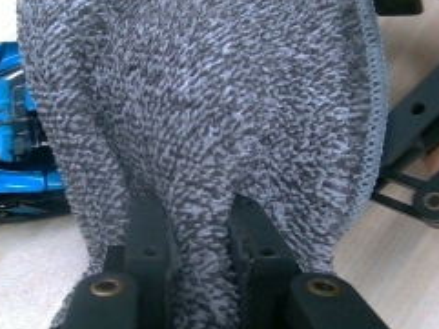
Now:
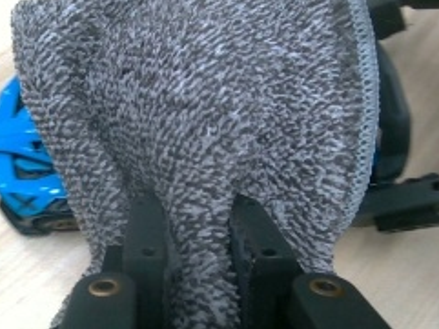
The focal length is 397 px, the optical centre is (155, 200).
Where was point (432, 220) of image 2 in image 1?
moved
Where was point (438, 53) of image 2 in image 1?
hidden
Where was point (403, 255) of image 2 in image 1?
hidden
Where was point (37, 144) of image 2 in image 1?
out of view
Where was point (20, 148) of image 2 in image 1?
out of view
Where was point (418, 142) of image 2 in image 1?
hidden
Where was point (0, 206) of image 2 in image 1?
out of view
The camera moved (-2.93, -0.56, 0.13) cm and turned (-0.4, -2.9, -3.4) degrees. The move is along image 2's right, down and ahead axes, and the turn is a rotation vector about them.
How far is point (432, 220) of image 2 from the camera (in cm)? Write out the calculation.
Same point in image 1: it moved, so can't triangulate
Depth by eye: about 12.5 cm
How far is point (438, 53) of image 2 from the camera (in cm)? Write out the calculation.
Same point in image 1: hidden, so can't triangulate
Depth by eye: about 18.1 cm
